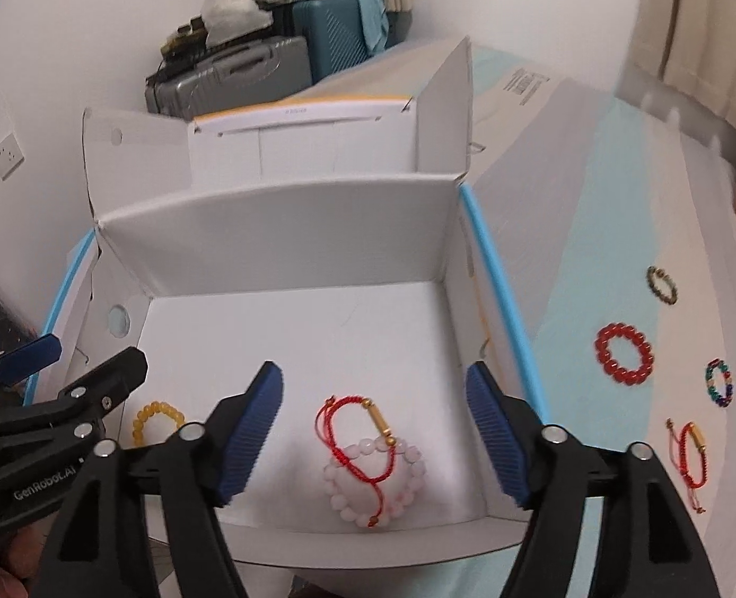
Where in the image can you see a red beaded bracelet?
[624,352]

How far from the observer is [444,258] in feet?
0.948

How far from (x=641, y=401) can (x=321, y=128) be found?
1.667ft

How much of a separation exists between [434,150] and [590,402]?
297 millimetres

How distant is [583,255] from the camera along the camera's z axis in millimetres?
338

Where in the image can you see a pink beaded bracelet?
(377, 476)

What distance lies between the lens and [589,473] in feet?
0.187

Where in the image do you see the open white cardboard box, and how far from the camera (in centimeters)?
[284,237], 26.4 centimeters

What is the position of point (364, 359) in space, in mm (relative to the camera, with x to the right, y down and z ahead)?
(-3, 51, 273)

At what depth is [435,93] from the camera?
0.972 ft

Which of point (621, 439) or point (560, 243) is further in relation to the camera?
point (560, 243)

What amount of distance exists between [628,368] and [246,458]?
13.20 inches

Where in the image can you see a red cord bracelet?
[356,436]

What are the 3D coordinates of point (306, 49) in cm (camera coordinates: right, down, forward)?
(-18.8, -72.4, 73.6)

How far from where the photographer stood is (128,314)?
0.277m

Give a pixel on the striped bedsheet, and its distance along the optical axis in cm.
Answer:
(554, 237), 35.8 cm

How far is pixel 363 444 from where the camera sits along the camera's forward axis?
0.230 metres

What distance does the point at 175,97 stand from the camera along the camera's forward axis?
543mm

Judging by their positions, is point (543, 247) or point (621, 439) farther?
point (543, 247)

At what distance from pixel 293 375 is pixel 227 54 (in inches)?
33.62

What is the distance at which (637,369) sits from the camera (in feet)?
0.792

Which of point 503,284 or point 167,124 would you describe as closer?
point 503,284
